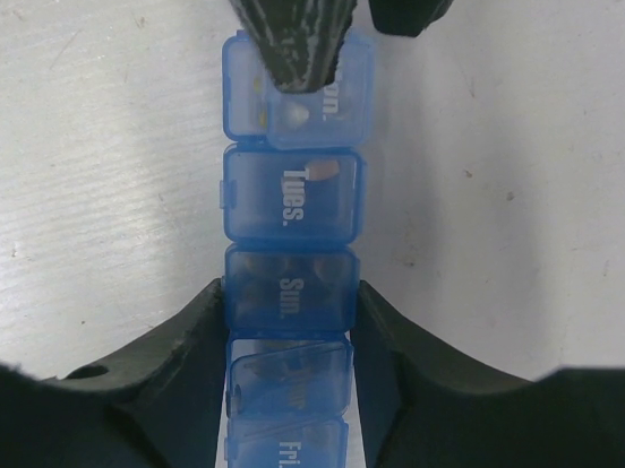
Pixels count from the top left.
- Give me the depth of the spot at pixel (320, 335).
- 13.0 cm.
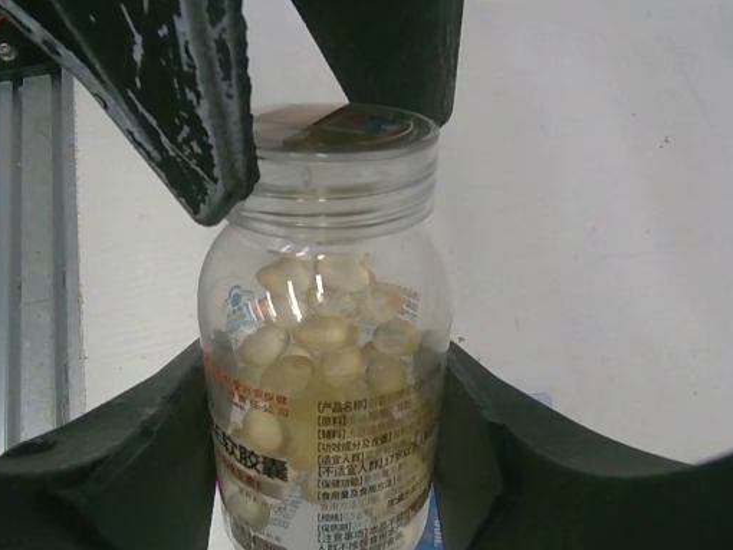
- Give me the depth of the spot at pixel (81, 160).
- 38.5 cm.
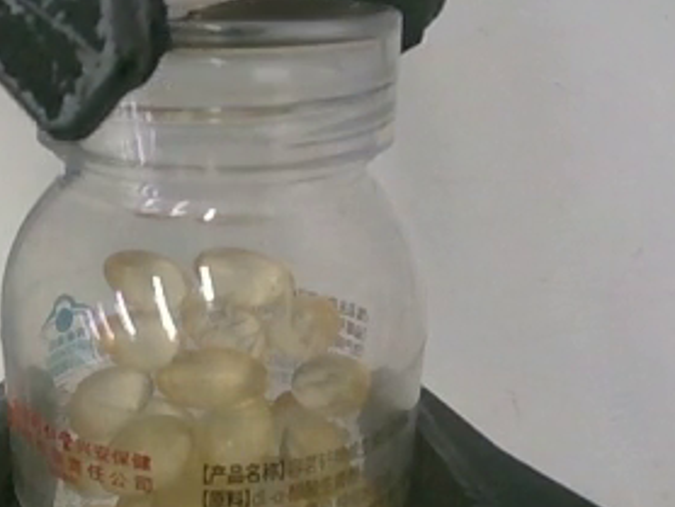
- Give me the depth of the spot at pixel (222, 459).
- 9.4 cm.
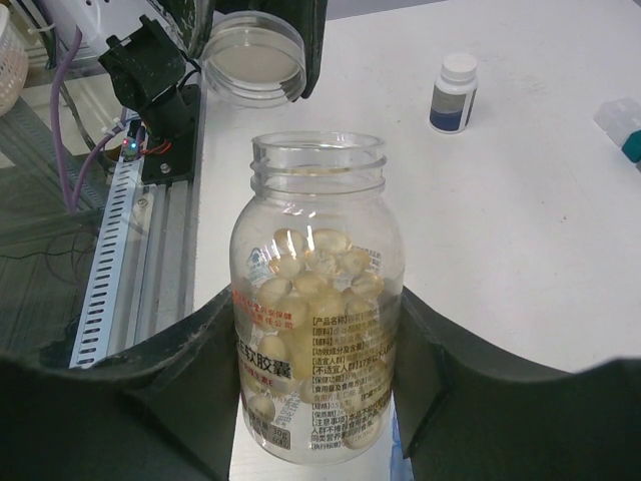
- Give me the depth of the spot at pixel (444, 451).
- 7.8 cm.
